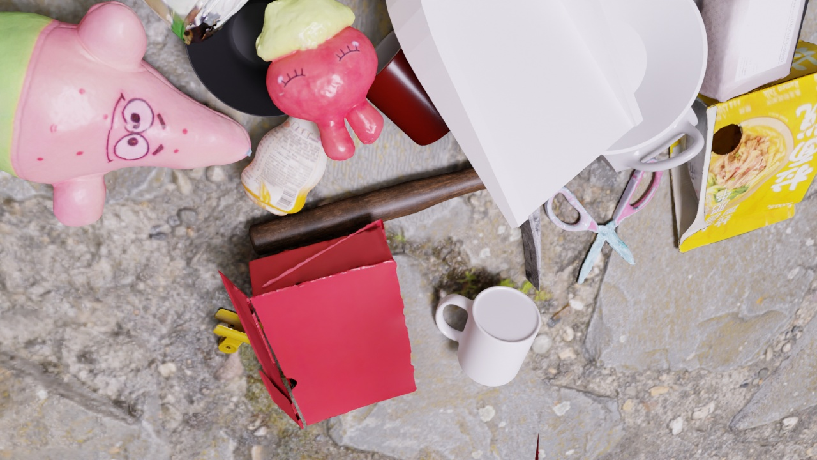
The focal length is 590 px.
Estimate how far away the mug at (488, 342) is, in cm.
65.3
